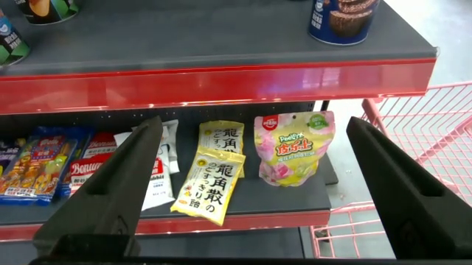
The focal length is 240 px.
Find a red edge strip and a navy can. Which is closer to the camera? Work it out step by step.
Red edge strip: pixel (184, 224), depth ≈ 56.7 cm
Navy can: pixel (341, 17), depth ≈ 23.4 cm
Compare the depths: 23.4 < 56.7
Closer: navy can
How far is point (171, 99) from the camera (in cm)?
24.7
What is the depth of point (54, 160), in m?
0.635
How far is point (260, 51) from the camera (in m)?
0.248
